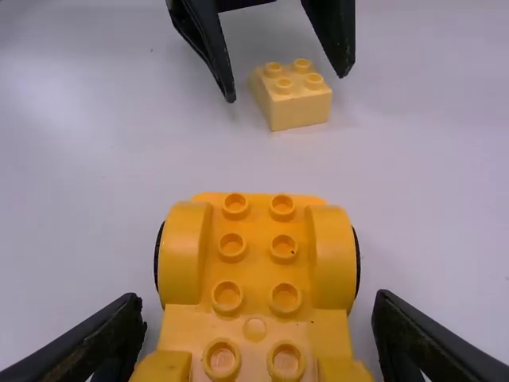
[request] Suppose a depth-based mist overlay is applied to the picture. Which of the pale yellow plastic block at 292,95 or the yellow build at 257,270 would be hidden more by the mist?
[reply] the pale yellow plastic block
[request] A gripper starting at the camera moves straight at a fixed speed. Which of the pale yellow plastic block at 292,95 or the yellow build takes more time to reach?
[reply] the pale yellow plastic block
